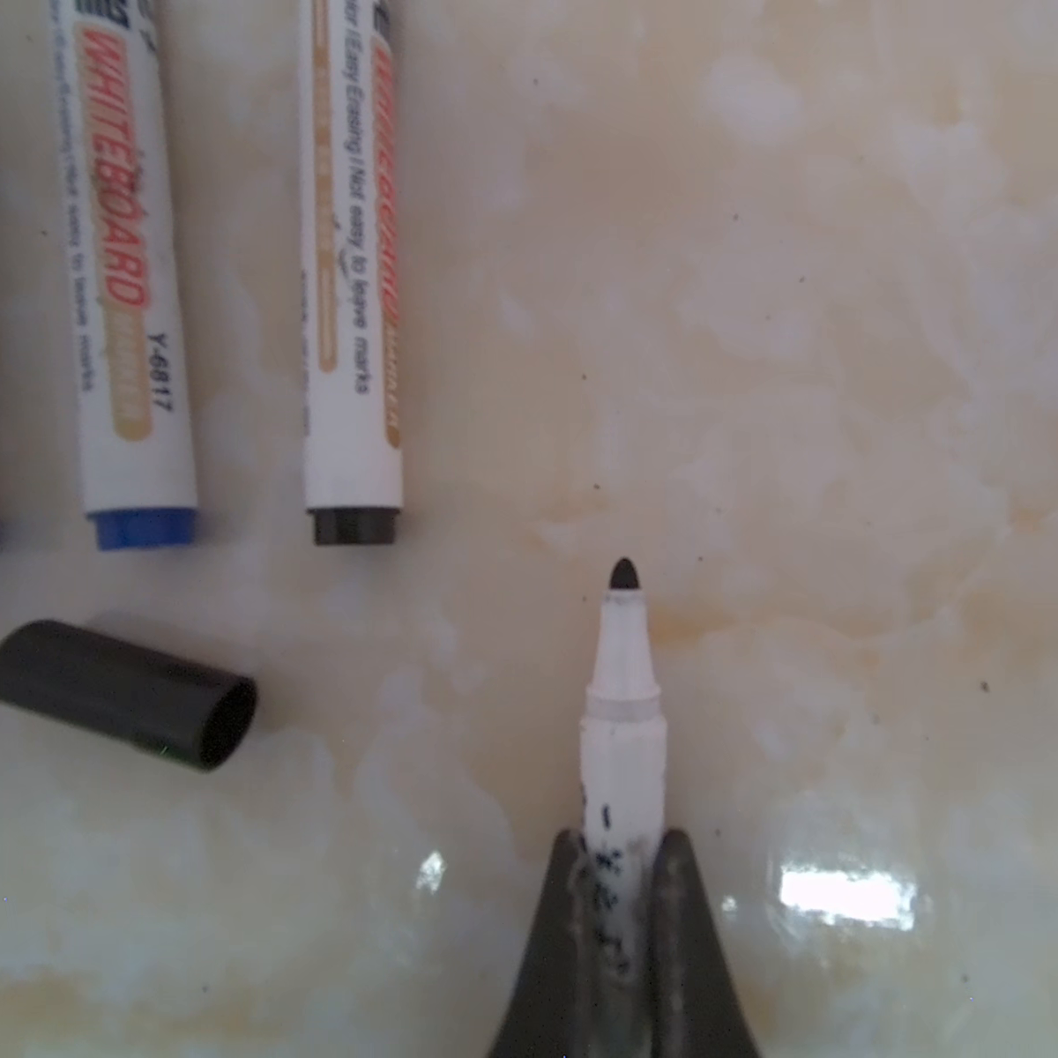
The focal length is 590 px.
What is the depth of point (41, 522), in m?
0.100
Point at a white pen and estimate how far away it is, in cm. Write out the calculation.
Position in the image: (623, 729)
Endpoints: (584, 796), (664, 796)
Size in pixels = 664 - 584 = 80 px
Real size ≈ 1.2 cm
Distance = focal length × real size / size in pixels = 590 × 1.2 / 80 = 8.8 cm
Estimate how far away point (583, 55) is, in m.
0.102
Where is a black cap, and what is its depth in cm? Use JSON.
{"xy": [165, 703], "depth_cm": 8.9}
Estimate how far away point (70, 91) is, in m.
0.089
